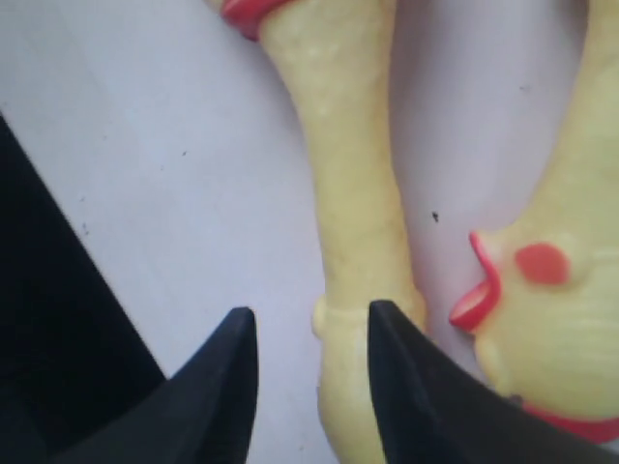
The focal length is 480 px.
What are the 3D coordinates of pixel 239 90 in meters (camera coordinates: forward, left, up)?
(0.160, 0.023, 0.040)

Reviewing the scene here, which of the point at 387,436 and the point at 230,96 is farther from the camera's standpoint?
the point at 230,96

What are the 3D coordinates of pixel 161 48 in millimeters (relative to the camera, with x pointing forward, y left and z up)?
(162, 50, 55)

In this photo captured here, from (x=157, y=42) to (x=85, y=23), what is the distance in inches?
1.05

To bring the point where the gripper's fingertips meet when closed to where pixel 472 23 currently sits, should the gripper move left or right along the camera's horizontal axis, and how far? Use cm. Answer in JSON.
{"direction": "right", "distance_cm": 4.9}

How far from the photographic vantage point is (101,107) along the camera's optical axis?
0.555 feet

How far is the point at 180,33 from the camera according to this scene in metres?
0.160

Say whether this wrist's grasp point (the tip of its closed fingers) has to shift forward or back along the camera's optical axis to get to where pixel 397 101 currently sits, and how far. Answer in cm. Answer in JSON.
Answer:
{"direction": "forward", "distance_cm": 3.8}

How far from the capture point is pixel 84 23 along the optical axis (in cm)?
16.5

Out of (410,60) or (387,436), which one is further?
(410,60)

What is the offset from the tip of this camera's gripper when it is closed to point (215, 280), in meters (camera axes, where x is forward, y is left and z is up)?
(0.056, 0.036, 0.008)

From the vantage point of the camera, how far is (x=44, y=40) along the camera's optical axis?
169mm

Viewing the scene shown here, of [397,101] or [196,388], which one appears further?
[397,101]

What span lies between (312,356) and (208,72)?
0.353ft

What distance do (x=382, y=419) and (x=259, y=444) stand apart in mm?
99

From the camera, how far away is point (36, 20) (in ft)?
0.552

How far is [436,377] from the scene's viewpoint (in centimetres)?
8.1

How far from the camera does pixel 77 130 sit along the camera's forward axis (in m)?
0.172

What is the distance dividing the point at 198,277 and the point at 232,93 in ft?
0.222

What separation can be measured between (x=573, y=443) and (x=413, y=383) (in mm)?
25

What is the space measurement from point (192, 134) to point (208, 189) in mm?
20

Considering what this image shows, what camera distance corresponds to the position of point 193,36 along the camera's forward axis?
0.159 metres

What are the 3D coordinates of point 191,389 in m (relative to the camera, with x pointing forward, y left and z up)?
(0.081, 0.020, -0.030)

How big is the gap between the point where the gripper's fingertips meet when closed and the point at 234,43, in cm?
10.0

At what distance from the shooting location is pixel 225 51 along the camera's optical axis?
158 millimetres
